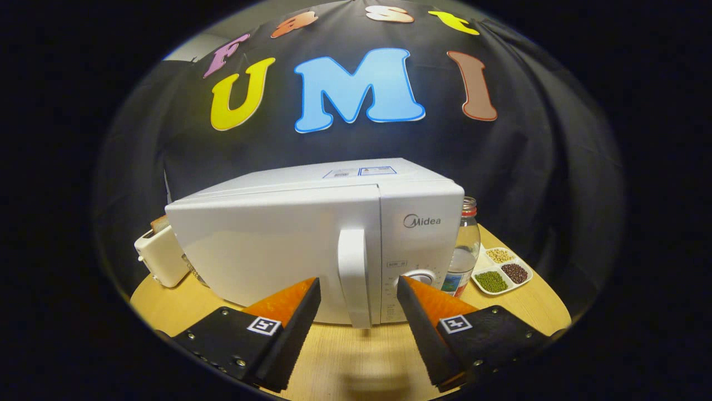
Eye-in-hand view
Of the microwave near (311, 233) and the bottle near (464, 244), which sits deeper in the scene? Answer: the bottle
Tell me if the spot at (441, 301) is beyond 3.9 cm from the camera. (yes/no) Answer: yes
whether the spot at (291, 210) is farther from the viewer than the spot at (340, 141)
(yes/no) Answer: no
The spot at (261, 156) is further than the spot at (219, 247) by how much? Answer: 34.2 cm
